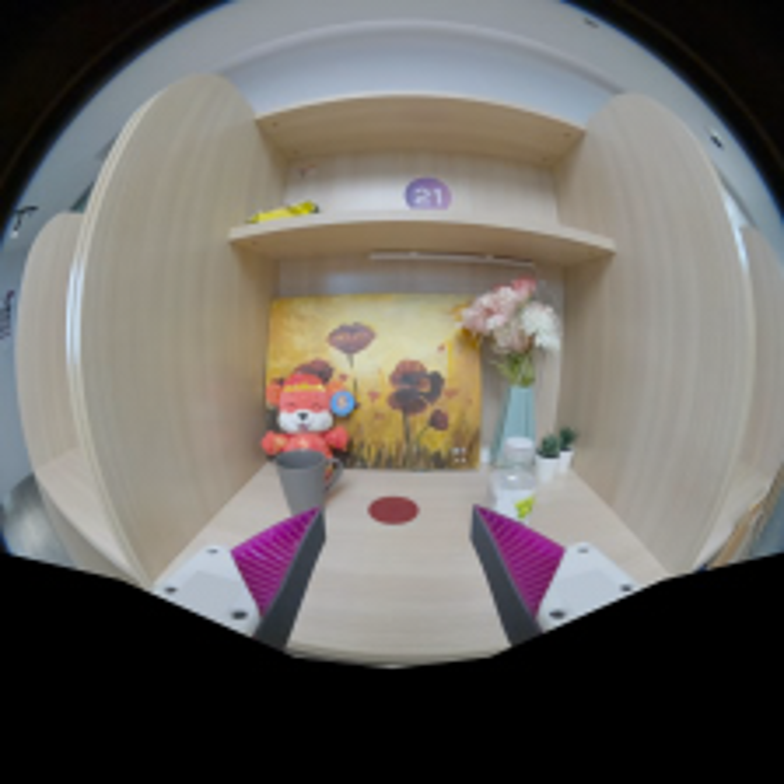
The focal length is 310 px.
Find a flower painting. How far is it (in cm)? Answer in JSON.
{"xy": [411, 372], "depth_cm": 67.6}
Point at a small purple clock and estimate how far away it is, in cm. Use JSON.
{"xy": [425, 190], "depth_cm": 62.5}
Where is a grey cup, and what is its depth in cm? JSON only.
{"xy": [302, 470], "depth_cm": 45.3}
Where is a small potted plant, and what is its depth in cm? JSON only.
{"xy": [547, 453], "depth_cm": 60.3}
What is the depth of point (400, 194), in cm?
66.3
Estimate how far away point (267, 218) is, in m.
0.497
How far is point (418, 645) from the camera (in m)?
0.238
